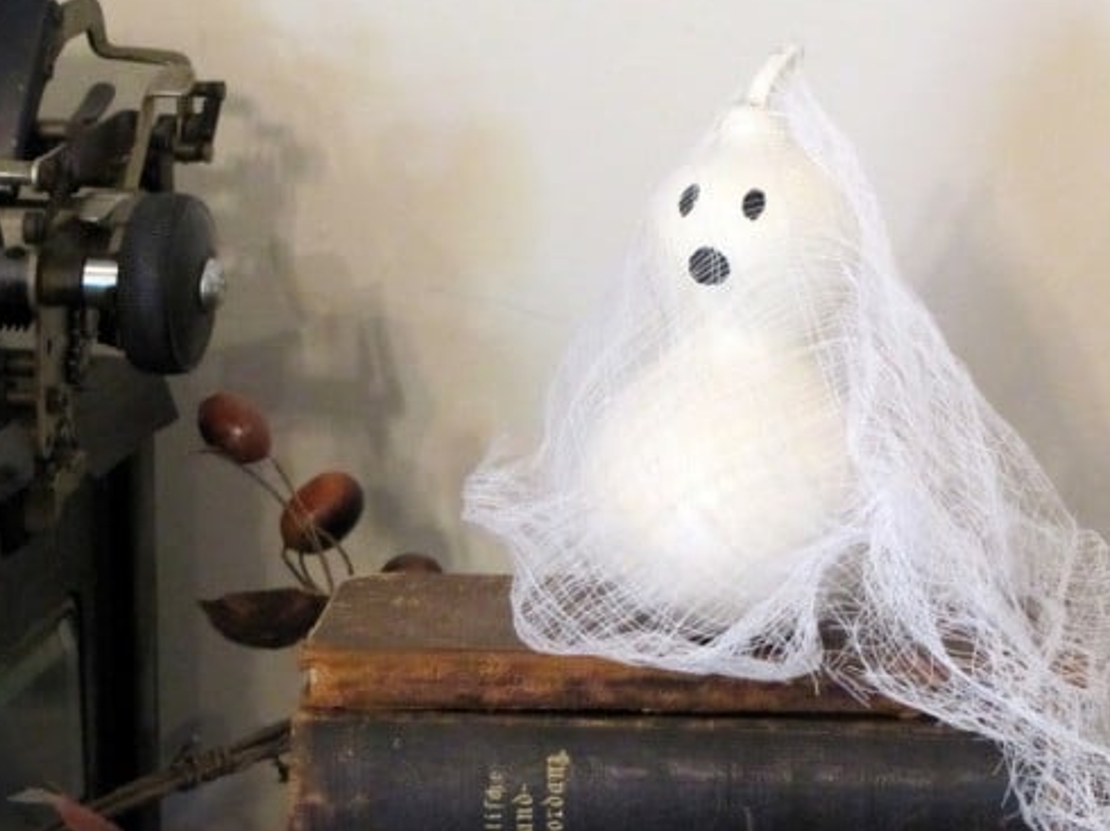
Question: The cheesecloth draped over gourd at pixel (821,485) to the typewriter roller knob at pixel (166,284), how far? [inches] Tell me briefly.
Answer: Just about 7.4 inches.

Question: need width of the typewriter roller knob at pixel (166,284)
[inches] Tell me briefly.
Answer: 2.0 inches wide.

